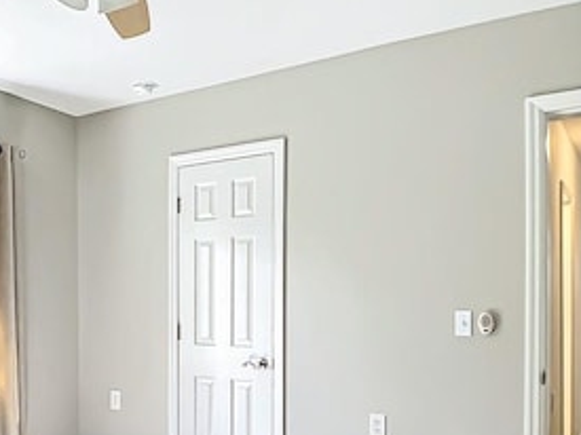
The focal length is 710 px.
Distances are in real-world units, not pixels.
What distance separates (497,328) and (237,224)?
4.93 feet

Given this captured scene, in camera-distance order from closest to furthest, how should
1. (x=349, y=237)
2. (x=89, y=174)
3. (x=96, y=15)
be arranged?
1. (x=96, y=15)
2. (x=349, y=237)
3. (x=89, y=174)

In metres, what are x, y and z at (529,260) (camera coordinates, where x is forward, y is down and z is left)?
(3.33, 0.21, -1.03)

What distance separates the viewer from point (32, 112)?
171 inches

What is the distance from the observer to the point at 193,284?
4.20m

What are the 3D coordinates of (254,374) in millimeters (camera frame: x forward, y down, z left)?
(3933, 890, 209)

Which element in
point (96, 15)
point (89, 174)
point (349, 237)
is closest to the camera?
point (96, 15)

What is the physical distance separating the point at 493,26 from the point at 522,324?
135cm

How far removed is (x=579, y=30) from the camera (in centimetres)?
336

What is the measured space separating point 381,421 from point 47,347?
2148mm

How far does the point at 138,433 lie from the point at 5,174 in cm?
180

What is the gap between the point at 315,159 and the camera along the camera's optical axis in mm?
3884

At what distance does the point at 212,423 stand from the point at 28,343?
125 cm

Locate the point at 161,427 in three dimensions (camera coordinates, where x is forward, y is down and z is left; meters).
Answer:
(4.23, 1.31, 0.80)

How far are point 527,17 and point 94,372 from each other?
3.16 metres

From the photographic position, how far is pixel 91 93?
4.27 metres

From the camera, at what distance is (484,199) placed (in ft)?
11.3

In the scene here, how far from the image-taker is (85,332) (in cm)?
453

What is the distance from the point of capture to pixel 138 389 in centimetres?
432

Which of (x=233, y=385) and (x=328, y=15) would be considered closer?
(x=328, y=15)

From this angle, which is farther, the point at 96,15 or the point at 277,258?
the point at 277,258

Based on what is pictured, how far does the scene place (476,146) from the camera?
3507 millimetres
